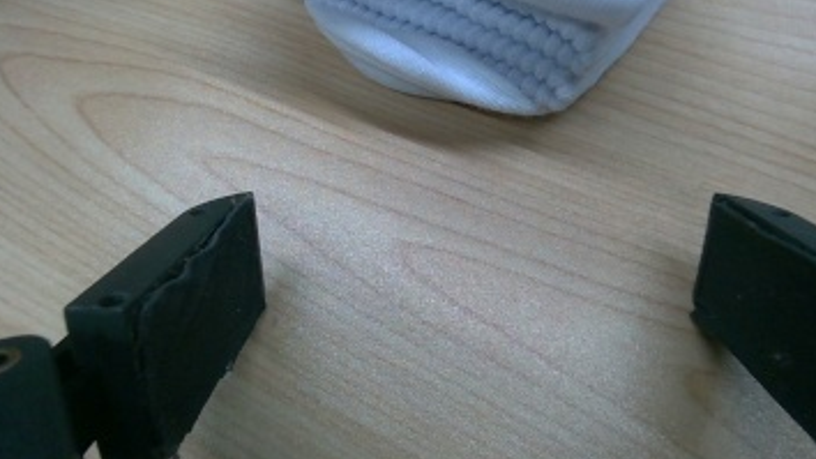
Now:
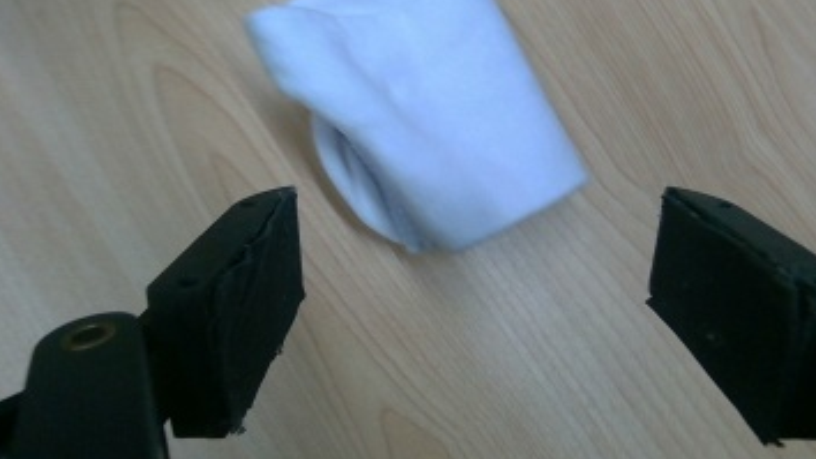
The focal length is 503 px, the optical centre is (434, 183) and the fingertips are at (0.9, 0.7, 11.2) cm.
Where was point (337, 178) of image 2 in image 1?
[391, 55]
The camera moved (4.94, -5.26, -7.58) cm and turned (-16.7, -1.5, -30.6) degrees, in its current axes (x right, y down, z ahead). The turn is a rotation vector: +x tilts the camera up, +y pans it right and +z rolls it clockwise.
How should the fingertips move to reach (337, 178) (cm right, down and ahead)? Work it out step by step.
Same point in image 1: (391, 55)
Lens distortion: small
Corrected for the turn = (391, 55) rotated by (16.7, 1.5, 30.6) degrees = (521, -113)
Shift in y = -113 - 178 = -291 px
Pixels from centre = -113 - 183 = -296 px
Depth = (focal length * move down - pixels from centre * move ahead) / shift = (503 * (-5.26) - (-296) * (-7.58)) / (-291) = (-2645.78 - 2243.68) / (-291) = -4889.46 / (-291) = 16.8 cm
Right of the camera = (x - centre x) * depth / focal length = (337 - 434) * 16.8 / 503 = -3.2 cm
Down from the camera = (y - centre y) * depth / focal length = (178 - 183) * 16.8 / 503 = -0.2 cm
Offset = (right, down, depth) - fingertips = (-3.2, -0.2, 16.8) - (0.9, 0.7, 11.2) = (-4.1, -0.9, 5.6) cm
Is that point where the fingertips would close? no
